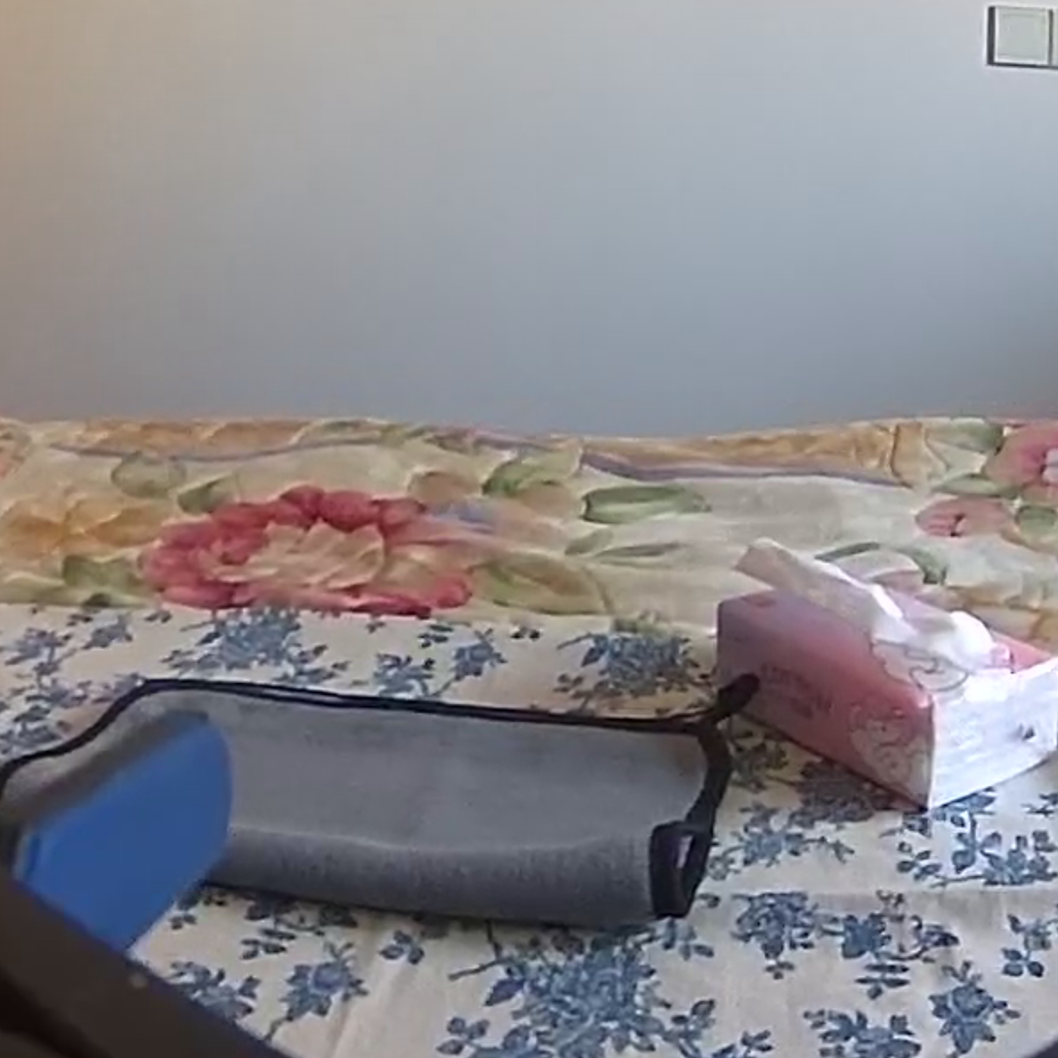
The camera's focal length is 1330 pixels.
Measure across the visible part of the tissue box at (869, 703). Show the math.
Real span ≈ 17.6 cm
Opposite edges: (718, 672), (1056, 741)
Apparent span = √((1056 − 718)² + (741 − 672)²) = 345 px
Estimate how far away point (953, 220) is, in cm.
189.4
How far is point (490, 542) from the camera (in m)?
0.996
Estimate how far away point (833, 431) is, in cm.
119.5
